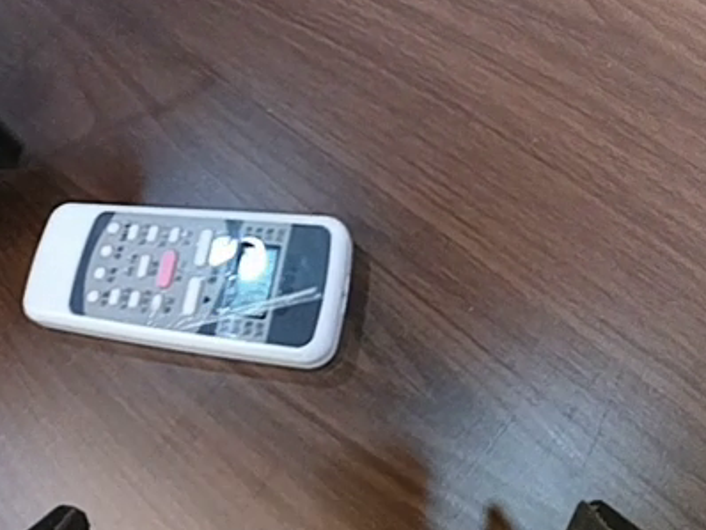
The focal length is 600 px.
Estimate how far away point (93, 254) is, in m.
0.23
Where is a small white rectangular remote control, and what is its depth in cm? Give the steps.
Position in the image: (203, 282)
Edges: (178, 350), (196, 209)
Span in pixels = √((196 - 178)² + (350 - 209)²) = 142 px
Physical span ≈ 5.4 cm
Depth = focal length × physical span / span in pixels = 600 × 5.4 / 142 = 22.8 cm
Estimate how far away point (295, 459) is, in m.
0.20
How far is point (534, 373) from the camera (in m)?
0.19
